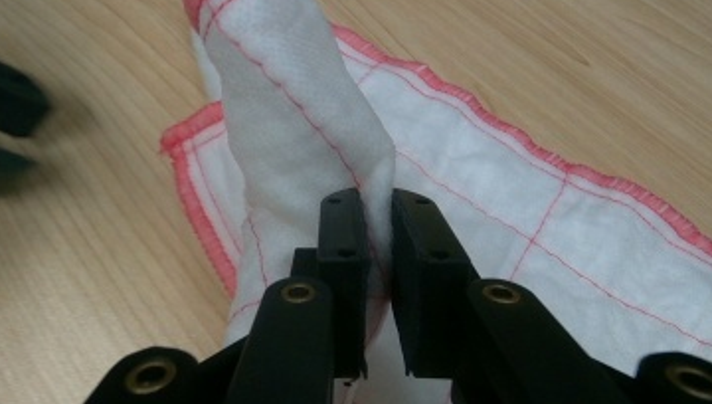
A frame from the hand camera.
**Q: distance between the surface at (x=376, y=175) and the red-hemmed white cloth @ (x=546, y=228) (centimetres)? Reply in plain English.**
Estimated: 9.0 cm.

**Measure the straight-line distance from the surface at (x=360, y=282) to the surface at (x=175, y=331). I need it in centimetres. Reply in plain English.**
Close to 8.5 cm.

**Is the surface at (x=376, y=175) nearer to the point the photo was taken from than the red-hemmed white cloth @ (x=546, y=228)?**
Yes

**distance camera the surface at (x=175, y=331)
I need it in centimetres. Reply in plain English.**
Looks like 13.3 cm.

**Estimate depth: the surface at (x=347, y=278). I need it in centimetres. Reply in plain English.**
Approximately 7.6 cm.

